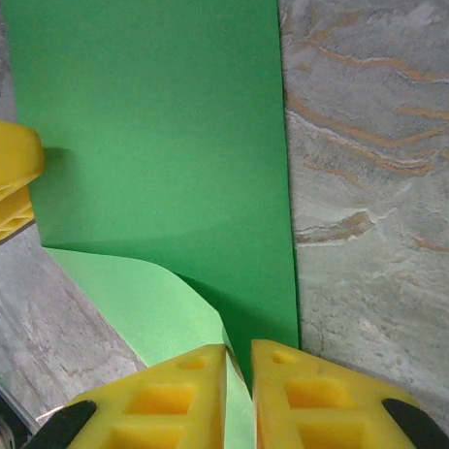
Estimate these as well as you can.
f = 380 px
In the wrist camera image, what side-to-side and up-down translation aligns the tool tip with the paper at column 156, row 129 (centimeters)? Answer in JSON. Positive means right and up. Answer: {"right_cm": -2.9, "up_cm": 4.2}
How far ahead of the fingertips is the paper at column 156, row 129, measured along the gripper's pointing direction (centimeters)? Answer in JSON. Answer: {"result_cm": 6.8}
